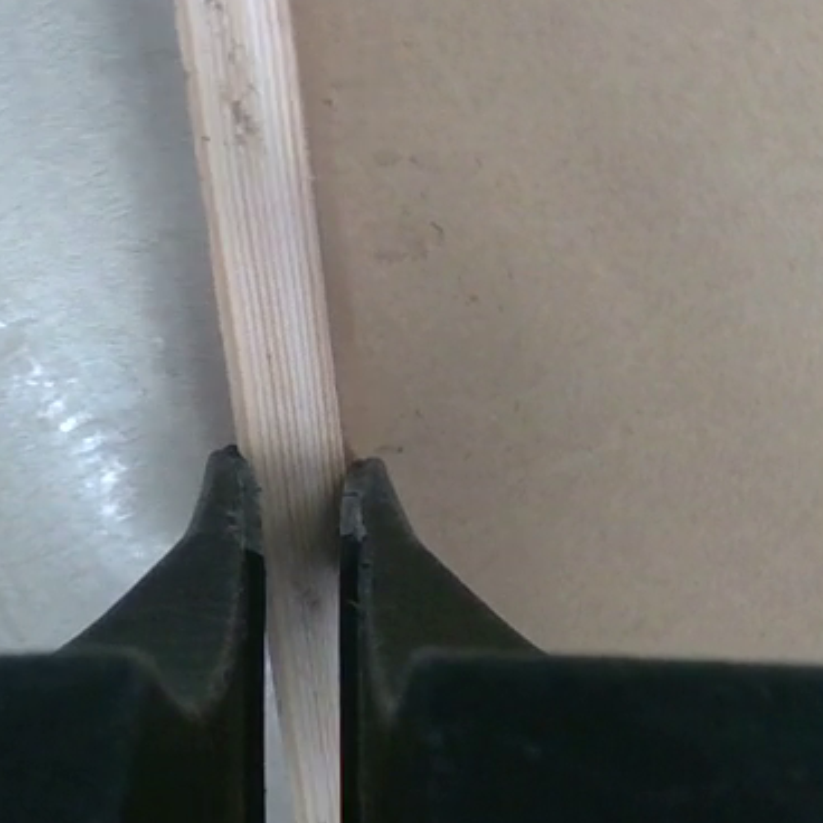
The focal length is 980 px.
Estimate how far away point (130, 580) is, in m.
0.170
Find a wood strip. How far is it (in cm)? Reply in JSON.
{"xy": [247, 162], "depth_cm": 13.5}
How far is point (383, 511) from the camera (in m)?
0.117
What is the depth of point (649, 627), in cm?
17.9
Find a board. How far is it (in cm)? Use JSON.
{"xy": [783, 271], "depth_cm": 16.2}
